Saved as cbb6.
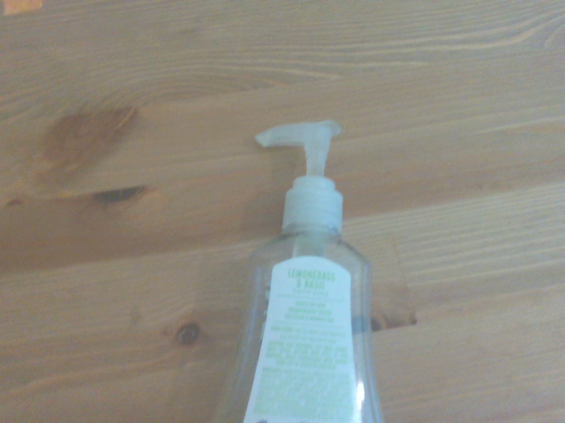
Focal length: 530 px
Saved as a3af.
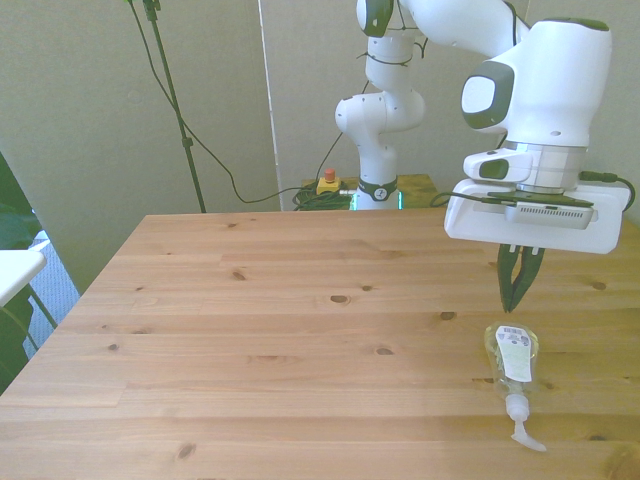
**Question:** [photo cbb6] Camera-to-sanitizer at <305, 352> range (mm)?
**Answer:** 218 millimeters

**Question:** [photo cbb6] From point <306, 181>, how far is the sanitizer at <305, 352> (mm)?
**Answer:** 80 millimeters

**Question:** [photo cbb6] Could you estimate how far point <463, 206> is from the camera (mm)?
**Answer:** 281 millimeters

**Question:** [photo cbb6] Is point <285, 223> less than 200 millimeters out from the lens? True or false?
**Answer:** false

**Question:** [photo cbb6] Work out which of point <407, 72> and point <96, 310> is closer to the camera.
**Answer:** point <96, 310>

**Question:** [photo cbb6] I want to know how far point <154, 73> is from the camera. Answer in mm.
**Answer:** 300 millimeters

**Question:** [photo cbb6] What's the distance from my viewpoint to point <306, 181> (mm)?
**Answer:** 252 millimeters

